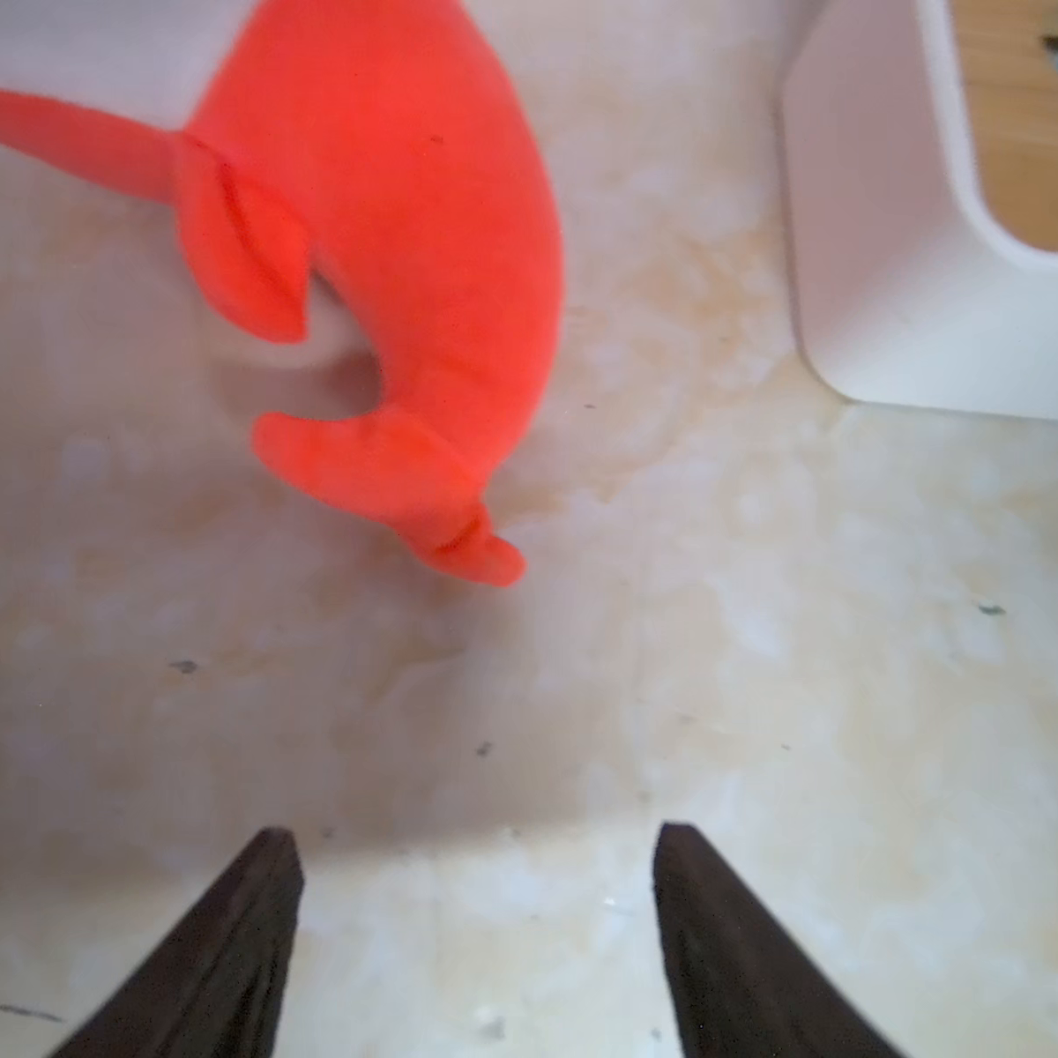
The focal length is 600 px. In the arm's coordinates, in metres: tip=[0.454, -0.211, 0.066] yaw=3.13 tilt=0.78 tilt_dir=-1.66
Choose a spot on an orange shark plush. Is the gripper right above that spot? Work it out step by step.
Orange shark plush: at (395, 231)
Where the gripper would land: (455, 813)
Gap right in the image ≈ -0.016 m
Gap up in the image ≈ 0.114 m
Image right, in the arm's axes = (cos(yaw), sin(yaw)) = (cos(3.13), sin(3.13)) = (-1.000, 0.012)
Image up, in the arm's axes = (-sin(yaw), cos(yaw)) = (-0.012, -1.000)
Move = gap right * image right + gap up * image up = -0.016 * (-1.000, 0.012) + 0.114 * (-0.012, -1.000) = (0.015, -0.114) m
Goal = tip + move = (0.454, -0.211) + (0.015, -0.114) = (0.469, -0.325) m
Length of the move = sqrt(0.015^2 + (-0.114)^2) = 0.115 m
Lined up (within 0.02 m)? 0.115 >= 0.02, so no
